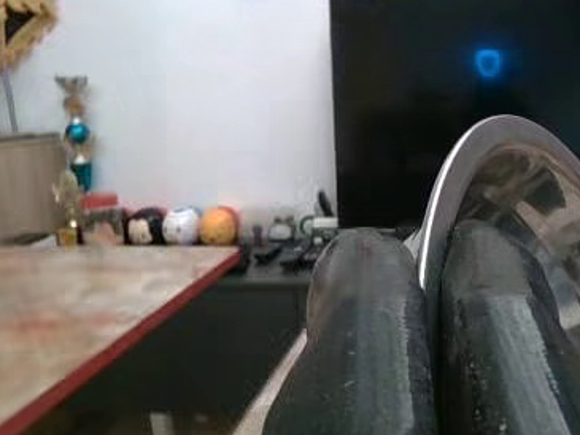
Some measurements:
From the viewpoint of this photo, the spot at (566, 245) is 0.184 m away.
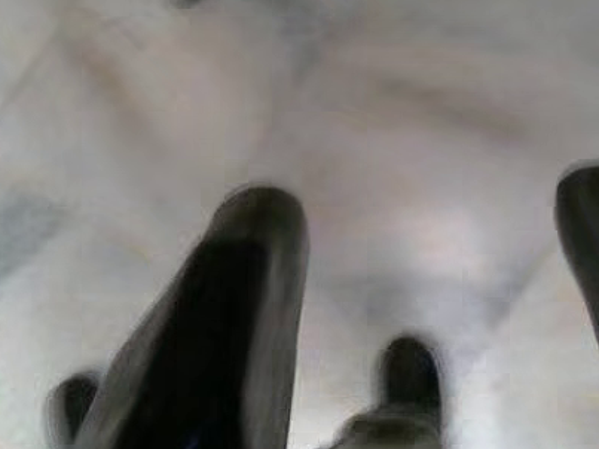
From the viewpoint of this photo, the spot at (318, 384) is 0.635 m away.
